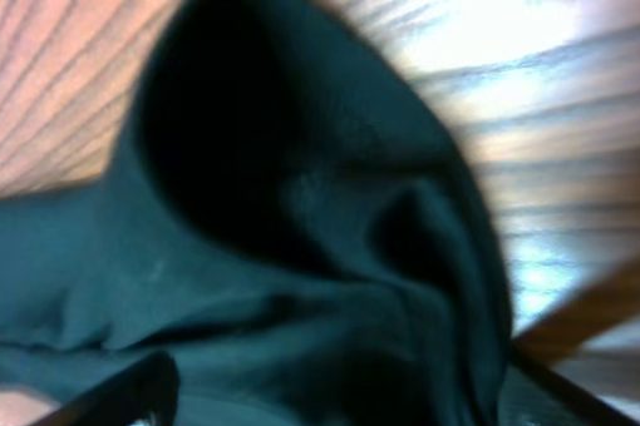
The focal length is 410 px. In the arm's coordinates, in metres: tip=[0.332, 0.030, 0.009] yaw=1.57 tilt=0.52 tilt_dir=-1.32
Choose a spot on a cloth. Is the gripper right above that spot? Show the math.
Cloth: pixel (272, 249)
Where the gripper would land: (361, 337)
Offset right in the picture: about -0.026 m
Offset up in the picture: about 0.018 m
Picture right, in the arm's axes = (cos(yaw), sin(yaw)) = (cos(1.57), sin(1.57)) = (0.001, 1.000)
Picture up, in the arm's axes = (-sin(yaw), cos(yaw)) = (-1.000, 0.001)
Move = offset right * picture right + offset up * picture up = -0.026 * (0.001, 1.000) + 0.018 * (-1.000, 0.001) = (-0.018, -0.026) m
Target = tip + move = (0.332, 0.030) + (-0.018, -0.026) = (0.314, 0.004) m
Distance to move = sqrt((-0.018)^2 + (-0.026)^2) = 0.032 m
Lined up (within 0.02 m)? 0.032 >= 0.02, so no
